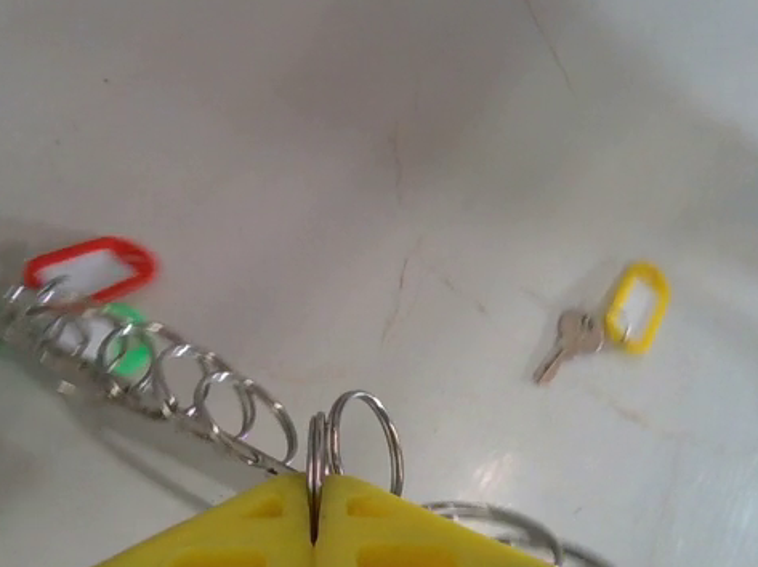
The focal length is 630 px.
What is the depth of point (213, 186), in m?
0.225
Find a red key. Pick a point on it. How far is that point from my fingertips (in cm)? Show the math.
Where the fingertips would meet: pixel (317, 510), depth ≈ 9.4 cm
Red key: pixel (92, 266), depth ≈ 20.3 cm
Forward = object depth - fingertip depth = 20.3 - 9.4 = 10.9 cm
Right of the fingertips ≈ -7.1 cm
Down from the fingertips ≈ -3.8 cm
Total distance = sqrt(forward^2 + right^2 + down^2) = sqrt(10.9^2 + (-7.1)^2 + (-3.8)^2) = 13.6 cm
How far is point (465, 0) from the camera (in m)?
0.290
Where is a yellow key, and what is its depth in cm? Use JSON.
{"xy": [628, 311], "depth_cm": 26.3}
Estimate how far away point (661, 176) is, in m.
0.294
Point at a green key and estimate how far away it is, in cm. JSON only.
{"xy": [127, 346], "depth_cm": 19.9}
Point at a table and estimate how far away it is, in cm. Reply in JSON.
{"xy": [273, 85], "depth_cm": 24.5}
